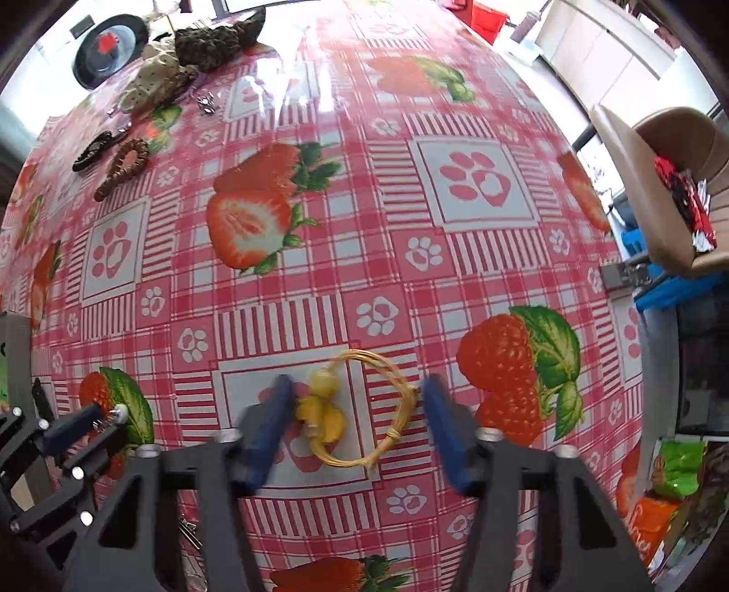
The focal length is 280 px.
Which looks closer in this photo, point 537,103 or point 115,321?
point 115,321

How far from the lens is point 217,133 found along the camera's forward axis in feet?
0.51

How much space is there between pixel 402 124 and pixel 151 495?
0.726 feet

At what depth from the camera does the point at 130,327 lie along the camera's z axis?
0.13 m

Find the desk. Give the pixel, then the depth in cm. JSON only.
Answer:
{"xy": [364, 191], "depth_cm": 14.4}

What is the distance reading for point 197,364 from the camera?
127mm

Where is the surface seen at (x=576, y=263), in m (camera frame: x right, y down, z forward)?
(0.144, -0.031, 0.141)

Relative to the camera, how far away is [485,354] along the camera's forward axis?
0.13 meters

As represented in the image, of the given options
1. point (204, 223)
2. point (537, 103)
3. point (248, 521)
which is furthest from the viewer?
point (537, 103)

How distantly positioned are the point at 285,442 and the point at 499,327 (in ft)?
0.40

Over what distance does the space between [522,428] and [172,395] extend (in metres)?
0.19

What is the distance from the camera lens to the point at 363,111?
158mm

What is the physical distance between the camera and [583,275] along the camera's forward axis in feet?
0.46

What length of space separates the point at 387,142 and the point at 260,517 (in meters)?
0.23

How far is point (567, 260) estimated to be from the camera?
0.463ft

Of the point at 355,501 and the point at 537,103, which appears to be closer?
the point at 355,501

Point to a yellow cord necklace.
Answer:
(364, 410)

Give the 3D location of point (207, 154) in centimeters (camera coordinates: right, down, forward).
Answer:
(-10.4, -10.8, 15.3)

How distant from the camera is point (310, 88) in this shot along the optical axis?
165mm
